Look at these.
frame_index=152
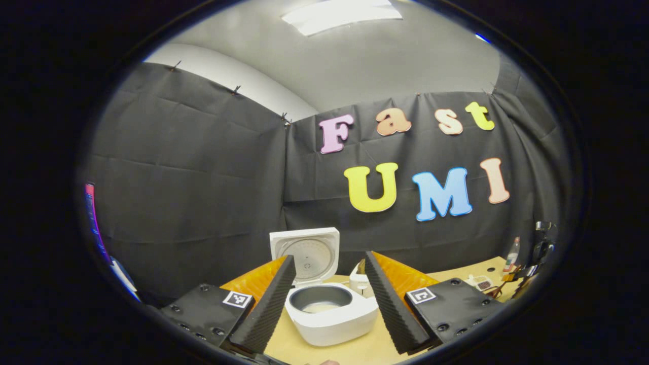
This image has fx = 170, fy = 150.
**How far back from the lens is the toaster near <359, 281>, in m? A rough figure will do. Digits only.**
0.6

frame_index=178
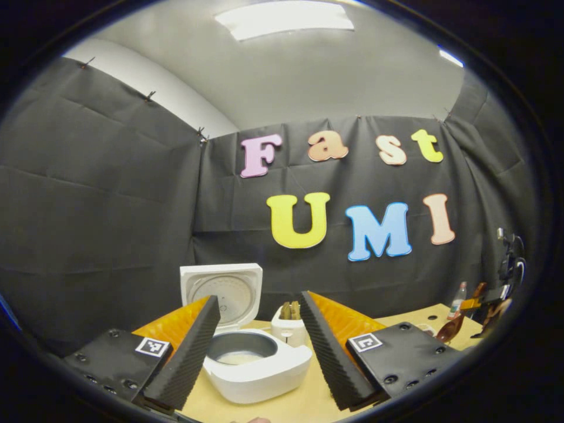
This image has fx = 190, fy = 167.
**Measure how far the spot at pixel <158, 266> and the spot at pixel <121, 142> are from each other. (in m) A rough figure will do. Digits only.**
0.9

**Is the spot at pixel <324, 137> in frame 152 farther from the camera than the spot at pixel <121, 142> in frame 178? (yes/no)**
Yes

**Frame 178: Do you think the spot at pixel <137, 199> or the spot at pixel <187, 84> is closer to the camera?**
spot at pixel <137, 199>

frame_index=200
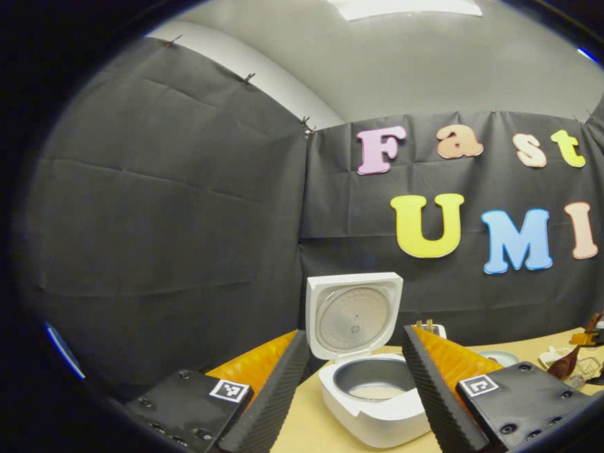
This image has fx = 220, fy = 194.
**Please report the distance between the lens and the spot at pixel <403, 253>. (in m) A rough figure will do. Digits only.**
1.0

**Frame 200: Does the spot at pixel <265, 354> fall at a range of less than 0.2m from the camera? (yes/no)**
Yes

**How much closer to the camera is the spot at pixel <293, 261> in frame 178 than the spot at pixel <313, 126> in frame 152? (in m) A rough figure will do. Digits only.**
0.5

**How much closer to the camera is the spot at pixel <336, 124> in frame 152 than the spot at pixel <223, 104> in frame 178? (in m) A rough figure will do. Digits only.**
1.4

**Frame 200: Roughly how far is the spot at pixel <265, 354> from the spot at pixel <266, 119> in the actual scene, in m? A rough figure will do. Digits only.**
1.5

